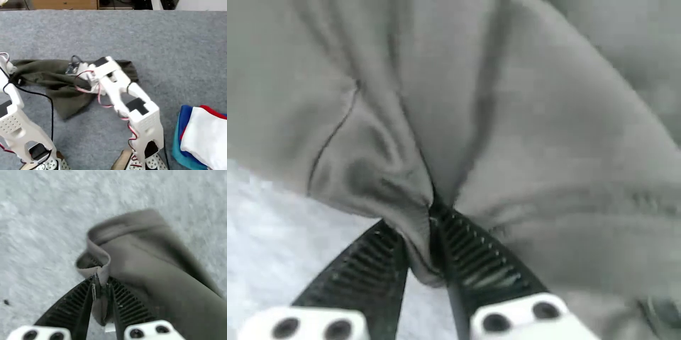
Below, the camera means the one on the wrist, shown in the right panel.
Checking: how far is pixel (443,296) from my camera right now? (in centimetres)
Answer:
14.2 cm
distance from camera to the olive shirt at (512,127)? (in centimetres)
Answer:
11.0 cm
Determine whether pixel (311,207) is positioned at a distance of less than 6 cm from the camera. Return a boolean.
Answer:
false
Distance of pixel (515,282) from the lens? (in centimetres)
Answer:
8.7 cm
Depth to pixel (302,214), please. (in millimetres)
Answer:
125 mm
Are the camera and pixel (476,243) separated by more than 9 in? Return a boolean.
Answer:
false
